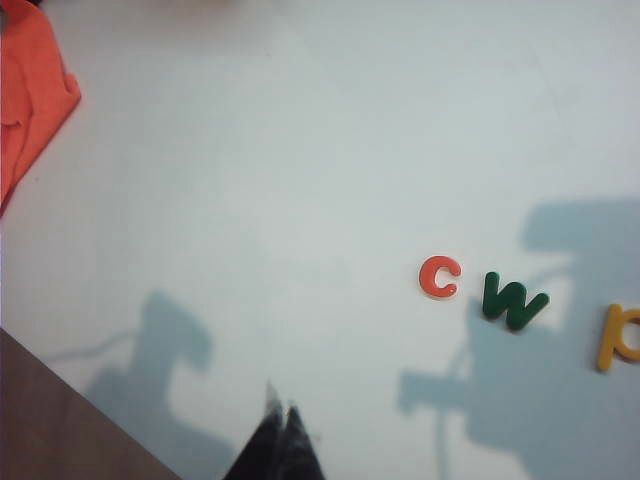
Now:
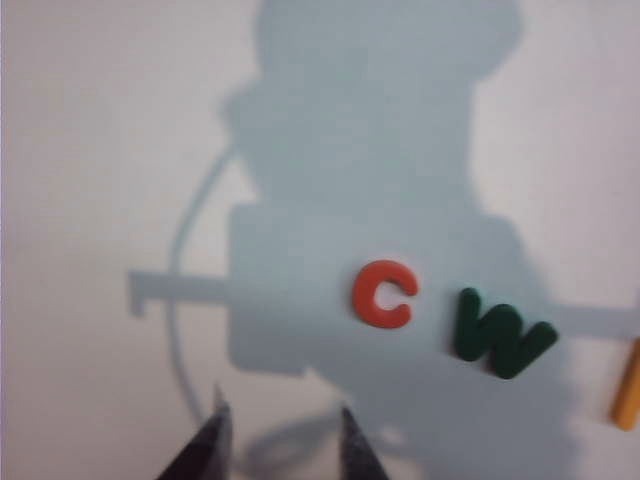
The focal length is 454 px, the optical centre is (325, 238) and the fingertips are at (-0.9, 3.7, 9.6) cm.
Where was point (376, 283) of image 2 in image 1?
[435, 270]
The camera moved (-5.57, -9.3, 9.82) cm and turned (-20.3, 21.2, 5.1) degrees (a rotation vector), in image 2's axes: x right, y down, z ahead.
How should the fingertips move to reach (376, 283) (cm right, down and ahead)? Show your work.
In image 1: (435, 270)
Lens distortion: small
Without the rotation = (435, 270) rotated by (20.3, -21.2, -5.1) degrees = (259, 102)
Shift in y = 102 - 283 = -181 px
Pixels from centre = 102 - 238 = -136 px
Depth = (focal length × move down - pixels from centre × move ahead) / shift = (454 × (-9.3) - (-136) × 9.82) / (-181) = (-4222.2 - (-1335.52)) / (-181) = -2886.68 / (-181) = 15.9 cm
Right of the camera = (x - centre x) × depth / focal length = (376 - 325) × 15.9 / 454 = 1.8 cm
Down from the camera = (y - centre y) × depth / focal length = (283 - 238) × 15.9 / 454 = 1.6 cm
From the fingertips = (right, down, depth) - fingertips = (1.8, 1.6, 15.9) - (-0.9, 3.7, 9.6) = (2.7, -2.1, 6.3) cm
Between the fingers? no
